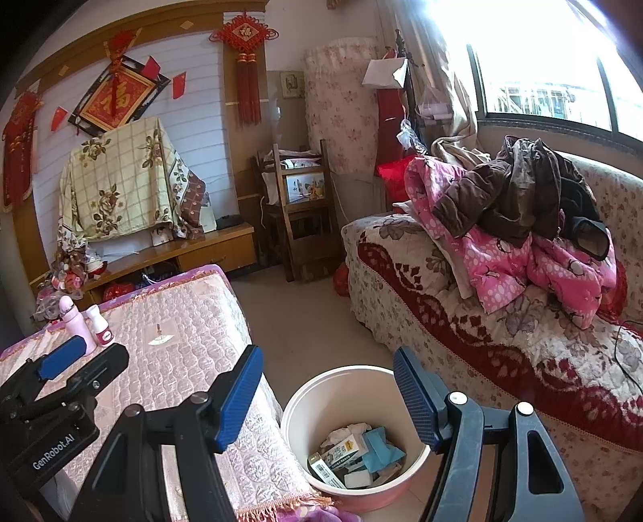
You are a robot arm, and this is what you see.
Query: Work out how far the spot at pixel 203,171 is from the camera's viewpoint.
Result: 1534 mm.
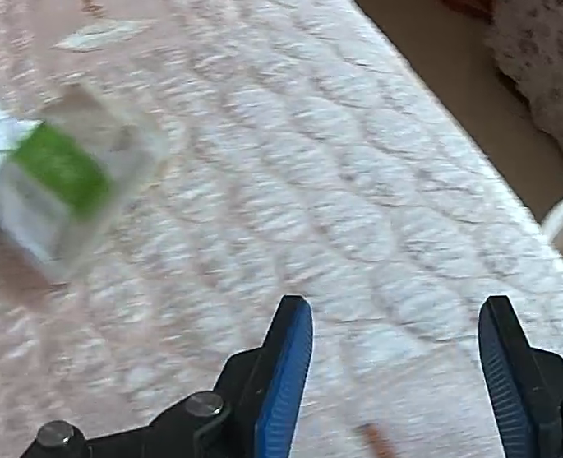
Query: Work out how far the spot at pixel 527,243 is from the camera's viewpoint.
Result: 223 mm.
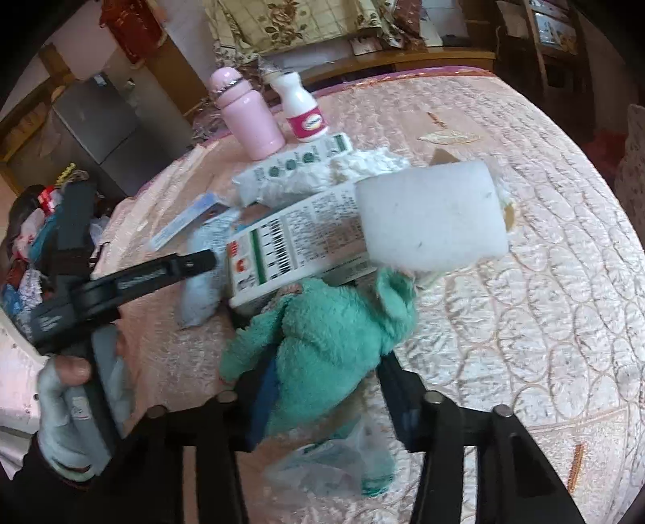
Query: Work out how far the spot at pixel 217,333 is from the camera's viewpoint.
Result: 176 mm.
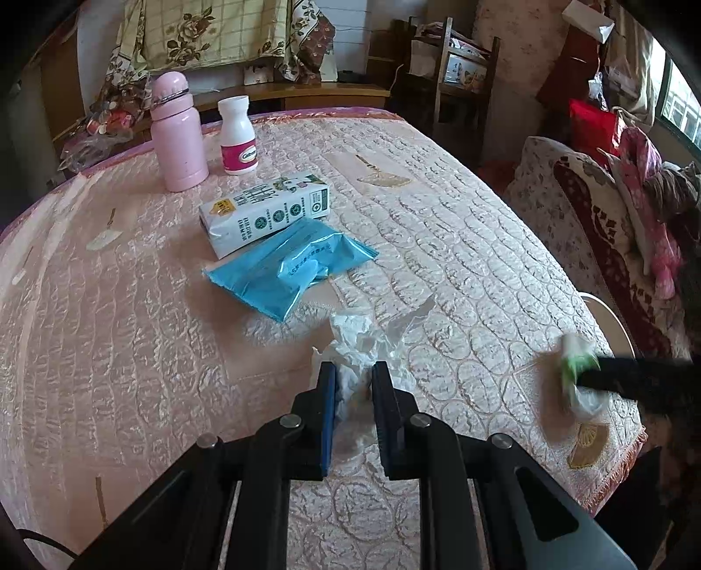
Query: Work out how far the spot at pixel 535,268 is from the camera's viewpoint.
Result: 255 mm.
